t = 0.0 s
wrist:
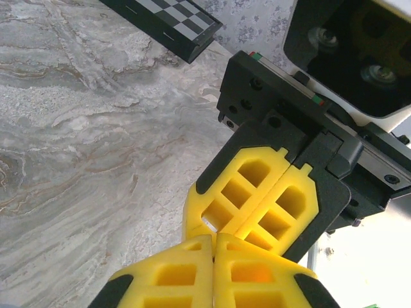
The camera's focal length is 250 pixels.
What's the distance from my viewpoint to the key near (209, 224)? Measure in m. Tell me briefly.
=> Roughly 0.101 m.
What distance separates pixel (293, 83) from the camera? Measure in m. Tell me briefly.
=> 0.116 m from the camera.
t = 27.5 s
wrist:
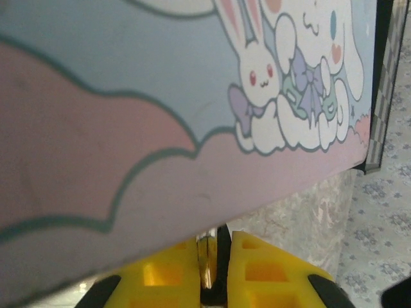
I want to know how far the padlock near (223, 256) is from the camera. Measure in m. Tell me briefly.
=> Approximately 0.073 m.
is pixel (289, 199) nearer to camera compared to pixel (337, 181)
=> yes
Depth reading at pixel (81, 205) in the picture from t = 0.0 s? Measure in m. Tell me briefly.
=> Somewhere near 0.229 m.
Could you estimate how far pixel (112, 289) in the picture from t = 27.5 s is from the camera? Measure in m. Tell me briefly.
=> Somewhere near 0.058 m.
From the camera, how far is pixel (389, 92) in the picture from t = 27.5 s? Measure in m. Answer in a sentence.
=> The depth is 0.488 m.
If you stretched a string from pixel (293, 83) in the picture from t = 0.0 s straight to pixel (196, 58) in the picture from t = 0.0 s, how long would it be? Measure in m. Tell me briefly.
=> Best guess: 0.430 m.
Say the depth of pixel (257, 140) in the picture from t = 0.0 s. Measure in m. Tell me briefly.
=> Looks like 0.105 m.
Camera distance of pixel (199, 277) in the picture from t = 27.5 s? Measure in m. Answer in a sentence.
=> That's 0.062 m.
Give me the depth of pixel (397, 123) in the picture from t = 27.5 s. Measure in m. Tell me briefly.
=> About 0.600 m.
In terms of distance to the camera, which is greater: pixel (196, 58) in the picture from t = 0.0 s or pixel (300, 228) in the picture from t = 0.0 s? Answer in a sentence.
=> That's pixel (196, 58) in the picture from t = 0.0 s.
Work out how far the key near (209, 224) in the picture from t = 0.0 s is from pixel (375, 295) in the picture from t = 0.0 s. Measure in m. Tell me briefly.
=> Somewhere around 0.396 m.
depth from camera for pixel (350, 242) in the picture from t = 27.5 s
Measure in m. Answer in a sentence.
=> The depth is 0.627 m.
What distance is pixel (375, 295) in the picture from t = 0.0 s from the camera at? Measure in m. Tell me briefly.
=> Maybe 0.361 m.
